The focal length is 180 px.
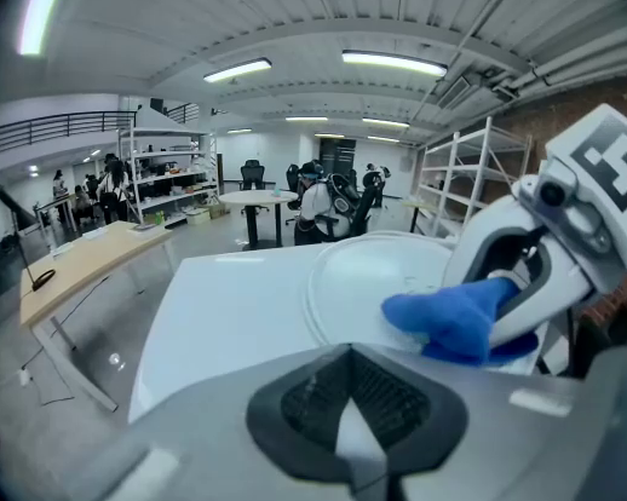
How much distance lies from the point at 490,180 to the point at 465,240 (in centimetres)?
321.3

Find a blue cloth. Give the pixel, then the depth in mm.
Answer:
(455, 321), 64 mm

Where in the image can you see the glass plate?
(364, 275)

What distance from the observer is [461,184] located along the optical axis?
107.86 inches

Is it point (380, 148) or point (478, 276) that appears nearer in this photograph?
point (478, 276)

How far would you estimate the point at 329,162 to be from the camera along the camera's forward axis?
5216 mm

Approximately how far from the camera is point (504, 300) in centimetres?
7.5

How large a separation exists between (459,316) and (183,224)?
4.349 m

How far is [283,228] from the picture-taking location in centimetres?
320.2

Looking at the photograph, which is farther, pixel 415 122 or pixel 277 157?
pixel 277 157

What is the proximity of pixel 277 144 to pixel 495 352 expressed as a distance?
20.101ft

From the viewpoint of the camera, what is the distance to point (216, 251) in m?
2.490

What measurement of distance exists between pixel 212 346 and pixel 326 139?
5901 millimetres

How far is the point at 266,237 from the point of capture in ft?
9.595

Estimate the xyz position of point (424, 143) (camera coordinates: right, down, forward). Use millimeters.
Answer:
(3107, -3168, 4223)

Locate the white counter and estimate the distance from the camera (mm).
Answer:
[219, 312], 157 mm

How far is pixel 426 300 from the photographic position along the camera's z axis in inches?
3.24

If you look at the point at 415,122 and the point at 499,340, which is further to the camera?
the point at 415,122

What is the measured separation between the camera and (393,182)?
4848 mm

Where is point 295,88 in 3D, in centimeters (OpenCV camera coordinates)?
(-45.1, -320.4, 295.5)
